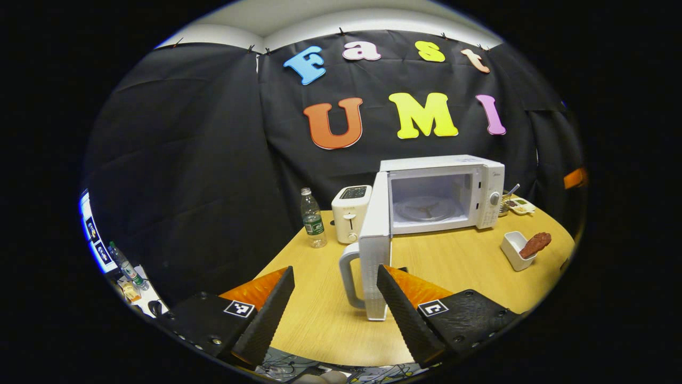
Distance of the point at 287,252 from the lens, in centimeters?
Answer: 50.6 centimeters
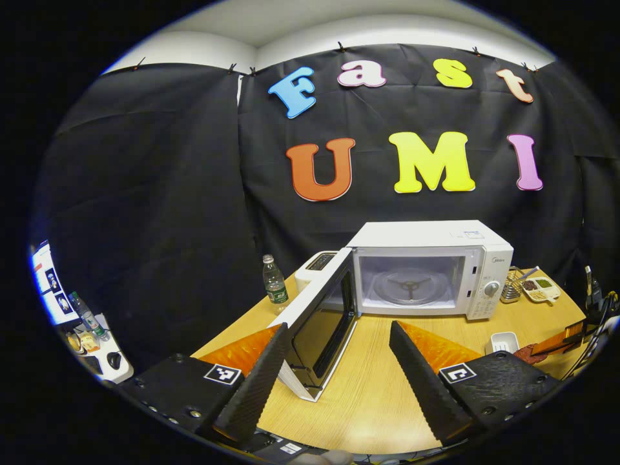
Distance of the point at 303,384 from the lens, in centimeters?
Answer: 23.0 centimeters
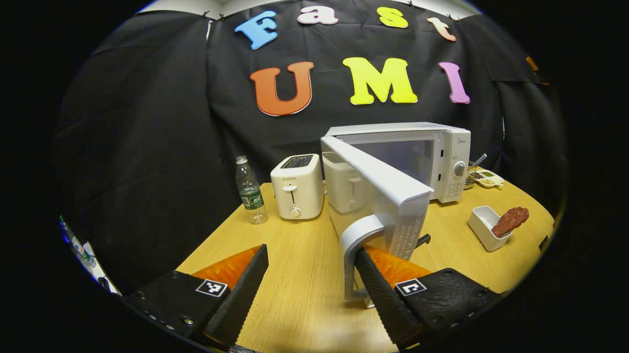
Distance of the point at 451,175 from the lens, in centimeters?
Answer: 35.8 centimeters
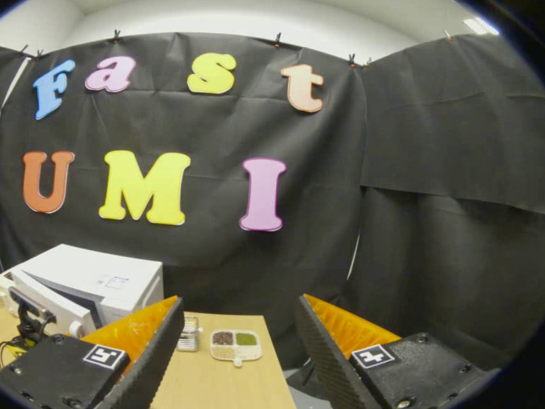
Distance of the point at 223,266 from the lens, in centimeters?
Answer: 87.4 centimeters
